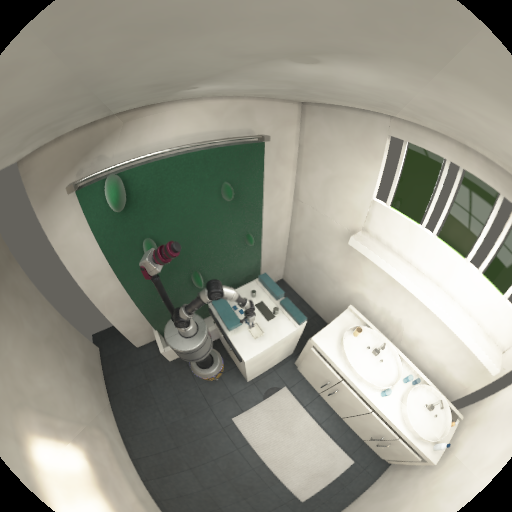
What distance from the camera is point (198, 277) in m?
1.75

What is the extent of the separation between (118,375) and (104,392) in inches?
13.42

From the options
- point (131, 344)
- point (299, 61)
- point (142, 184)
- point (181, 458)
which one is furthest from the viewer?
point (131, 344)

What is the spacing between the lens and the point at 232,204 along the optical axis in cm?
160.2

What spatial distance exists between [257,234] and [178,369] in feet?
6.27

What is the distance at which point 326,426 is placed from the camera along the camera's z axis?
1.51 meters

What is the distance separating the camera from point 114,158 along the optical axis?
1006mm

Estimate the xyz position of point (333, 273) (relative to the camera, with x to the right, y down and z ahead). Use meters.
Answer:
(0.902, 0.204, 2.159)

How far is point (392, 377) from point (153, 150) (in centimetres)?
265.9

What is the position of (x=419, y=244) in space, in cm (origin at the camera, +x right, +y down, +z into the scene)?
(129.0, -9.1, 117.1)

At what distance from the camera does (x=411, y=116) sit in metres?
0.64

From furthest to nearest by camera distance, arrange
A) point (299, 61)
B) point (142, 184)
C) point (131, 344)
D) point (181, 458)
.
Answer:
point (131, 344)
point (181, 458)
point (142, 184)
point (299, 61)

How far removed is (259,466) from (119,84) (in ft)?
9.32

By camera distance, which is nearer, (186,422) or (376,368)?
(376,368)

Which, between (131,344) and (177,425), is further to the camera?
(131,344)

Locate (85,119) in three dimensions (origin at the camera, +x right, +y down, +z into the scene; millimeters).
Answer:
(-915, -733, 578)

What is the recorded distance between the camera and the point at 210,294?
107.6 cm

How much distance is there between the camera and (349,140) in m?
1.34

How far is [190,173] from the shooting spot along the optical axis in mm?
1239

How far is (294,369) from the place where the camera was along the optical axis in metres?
2.09

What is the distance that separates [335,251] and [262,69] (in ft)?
6.20

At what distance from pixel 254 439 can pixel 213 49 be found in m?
2.65

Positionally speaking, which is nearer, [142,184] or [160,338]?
[142,184]
